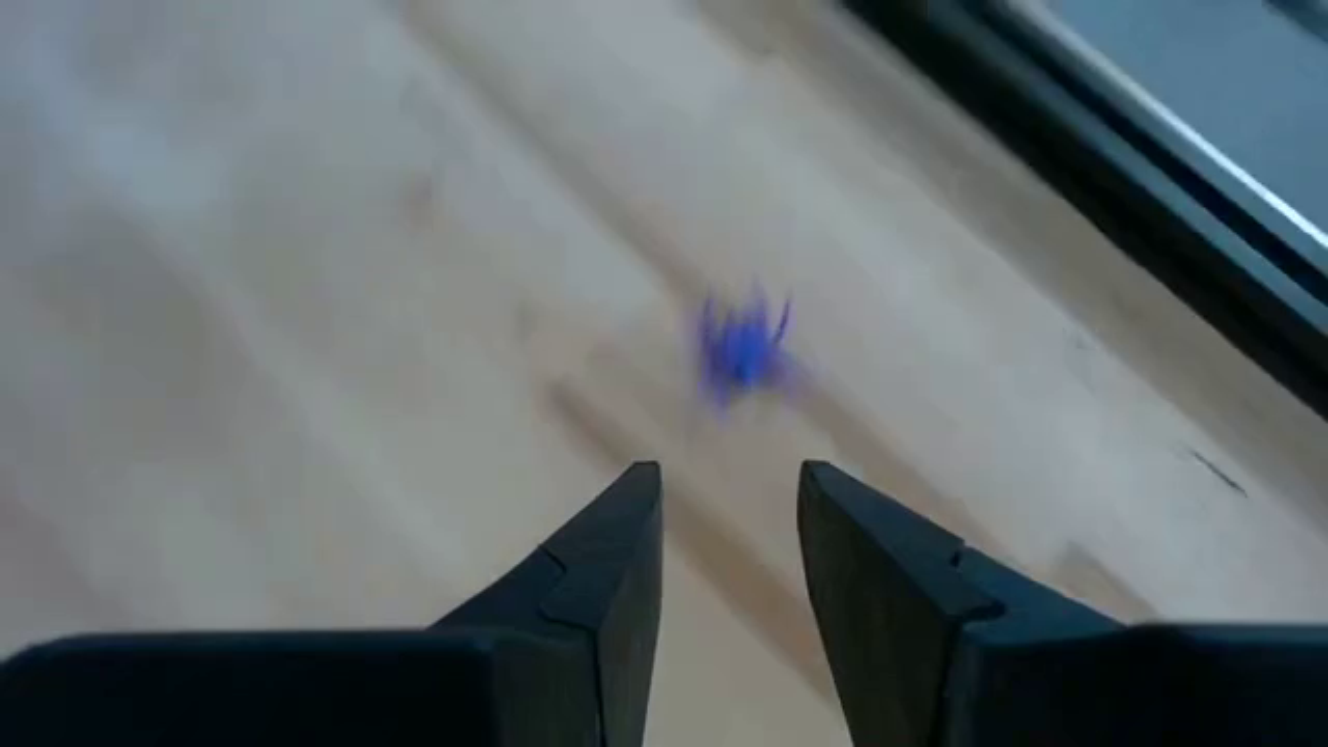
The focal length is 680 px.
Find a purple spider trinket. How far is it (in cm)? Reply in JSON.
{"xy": [743, 360], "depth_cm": 17.3}
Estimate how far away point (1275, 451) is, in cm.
17.1
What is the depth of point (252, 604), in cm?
15.7
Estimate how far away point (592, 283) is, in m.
0.177
